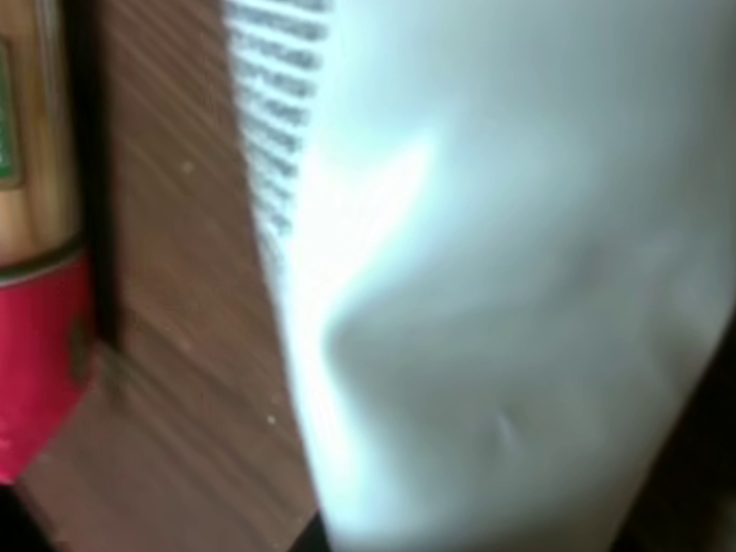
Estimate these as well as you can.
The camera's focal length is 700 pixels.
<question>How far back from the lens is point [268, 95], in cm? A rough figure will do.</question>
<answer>9 cm.</answer>
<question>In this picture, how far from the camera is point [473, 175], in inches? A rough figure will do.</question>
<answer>3 in.</answer>
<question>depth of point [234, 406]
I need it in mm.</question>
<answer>177 mm.</answer>
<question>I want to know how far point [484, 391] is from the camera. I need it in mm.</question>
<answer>81 mm.</answer>
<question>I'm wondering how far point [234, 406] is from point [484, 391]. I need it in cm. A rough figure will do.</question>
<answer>11 cm.</answer>
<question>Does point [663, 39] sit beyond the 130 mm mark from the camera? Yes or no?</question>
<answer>No.</answer>
